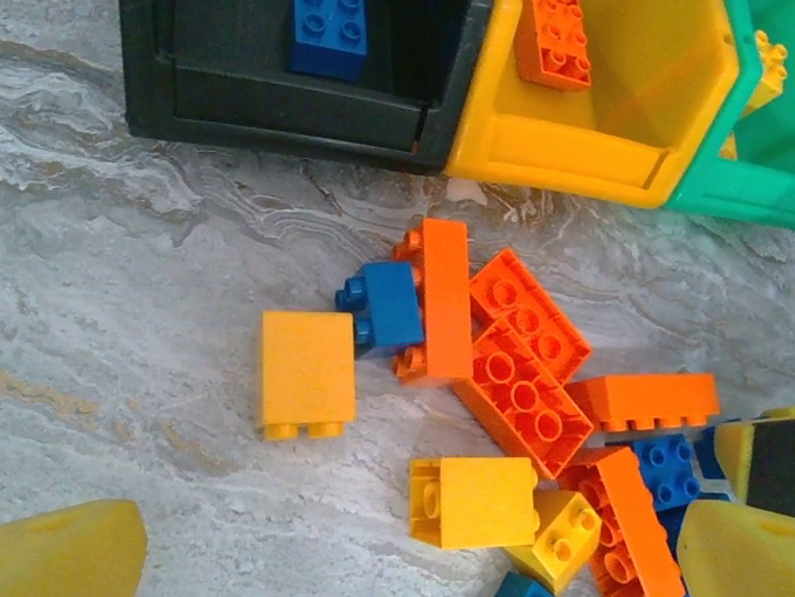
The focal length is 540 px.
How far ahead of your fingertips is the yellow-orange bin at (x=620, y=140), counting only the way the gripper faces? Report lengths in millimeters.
Approximately 188 millimeters.
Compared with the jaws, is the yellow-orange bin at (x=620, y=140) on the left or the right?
Right.
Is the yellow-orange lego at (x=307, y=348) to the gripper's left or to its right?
Left.
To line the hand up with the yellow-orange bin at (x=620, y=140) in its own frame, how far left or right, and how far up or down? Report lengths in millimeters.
Right by 95 millimeters, then up by 45 millimeters.
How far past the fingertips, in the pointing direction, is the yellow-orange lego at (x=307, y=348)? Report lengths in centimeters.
Approximately 9.5 centimeters.
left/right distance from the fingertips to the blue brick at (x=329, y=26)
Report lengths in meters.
Left by 0.036 meters.
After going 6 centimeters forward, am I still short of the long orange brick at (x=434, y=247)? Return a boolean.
True
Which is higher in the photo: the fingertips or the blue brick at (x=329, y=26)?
The blue brick at (x=329, y=26).
